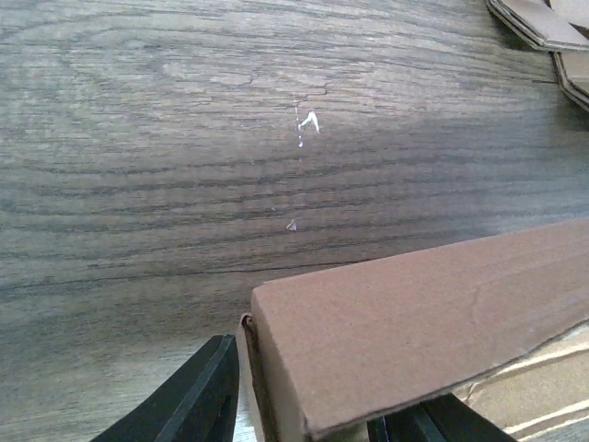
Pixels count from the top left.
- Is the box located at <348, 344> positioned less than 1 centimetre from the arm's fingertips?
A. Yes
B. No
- B
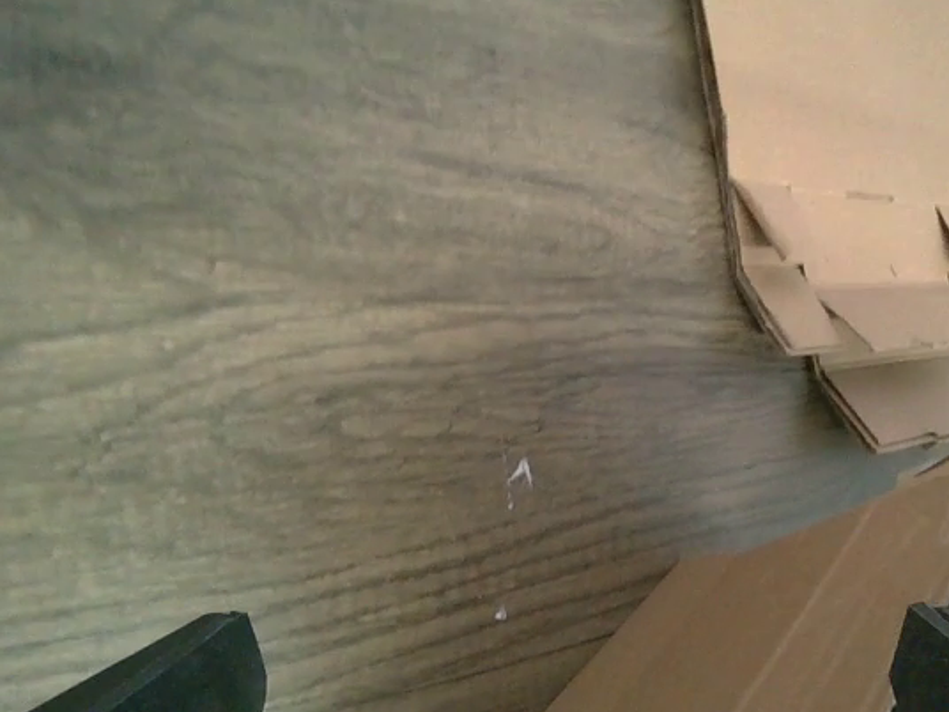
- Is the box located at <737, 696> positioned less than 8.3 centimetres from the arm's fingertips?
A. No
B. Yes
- A
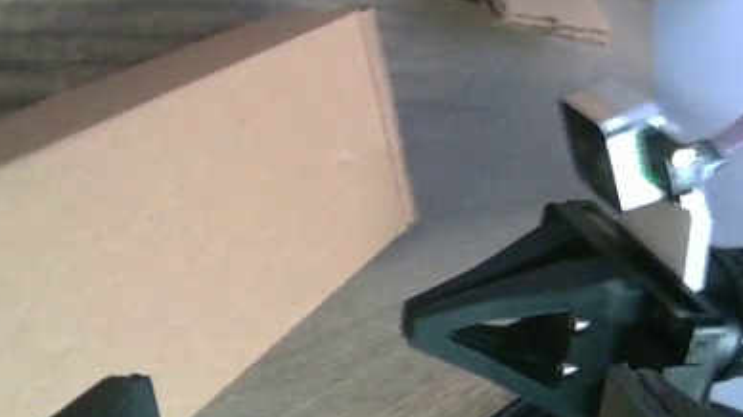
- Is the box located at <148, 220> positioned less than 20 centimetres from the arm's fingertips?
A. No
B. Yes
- B
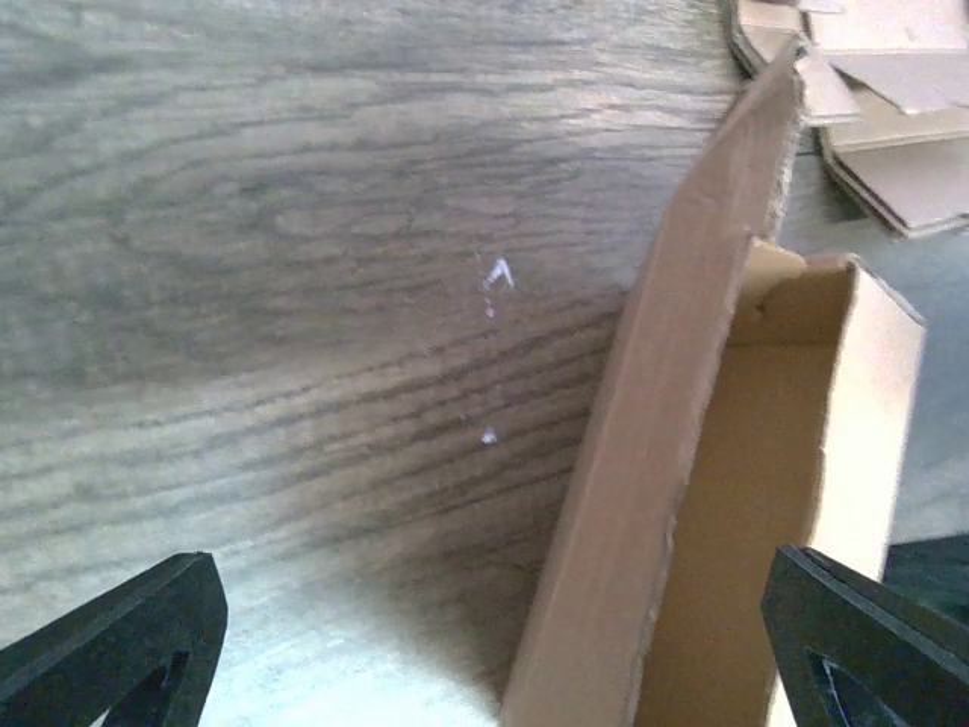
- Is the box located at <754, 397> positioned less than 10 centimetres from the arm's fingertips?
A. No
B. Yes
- A
